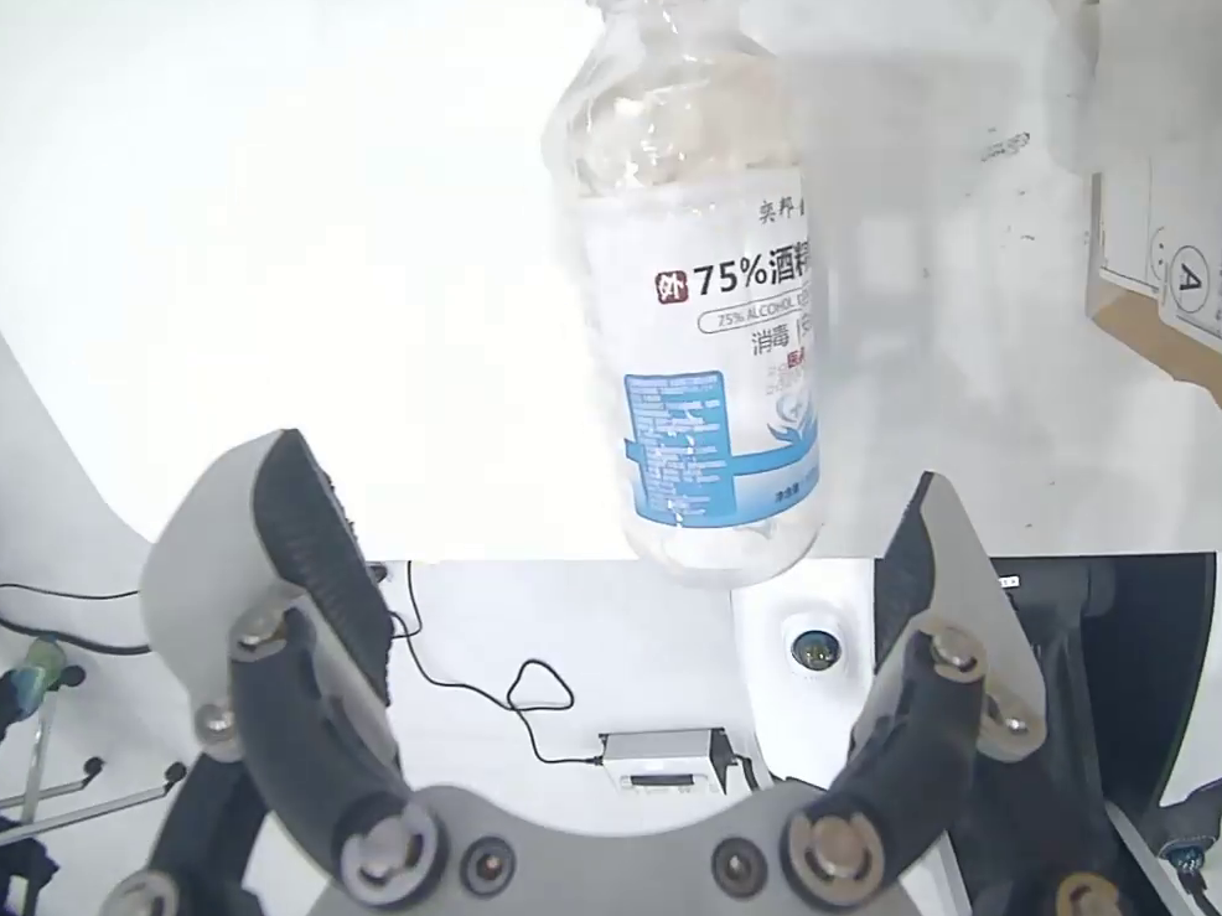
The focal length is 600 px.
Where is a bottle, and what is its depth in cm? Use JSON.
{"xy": [668, 145], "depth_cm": 13.0}
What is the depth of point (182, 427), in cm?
27.8
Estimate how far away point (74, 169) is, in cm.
22.2
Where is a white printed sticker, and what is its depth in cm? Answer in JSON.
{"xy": [700, 273], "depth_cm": 13.7}
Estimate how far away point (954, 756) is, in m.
0.072
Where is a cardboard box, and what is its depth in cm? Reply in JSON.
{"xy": [1218, 251], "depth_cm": 11.3}
